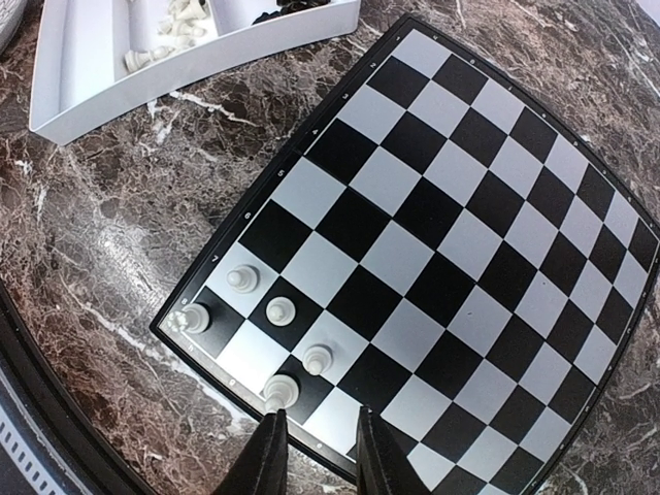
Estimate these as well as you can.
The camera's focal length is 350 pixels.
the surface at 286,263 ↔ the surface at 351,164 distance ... 0.069 m
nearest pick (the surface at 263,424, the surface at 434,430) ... the surface at 263,424
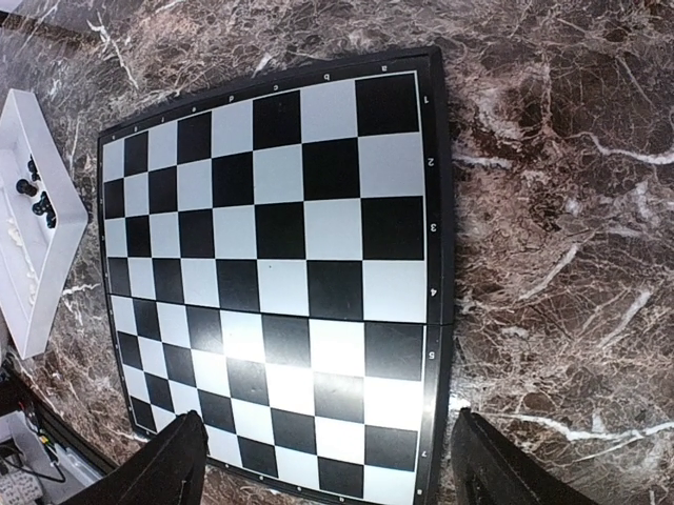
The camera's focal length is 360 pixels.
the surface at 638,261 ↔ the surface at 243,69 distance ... 0.265 m
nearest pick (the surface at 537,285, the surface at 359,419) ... the surface at 537,285
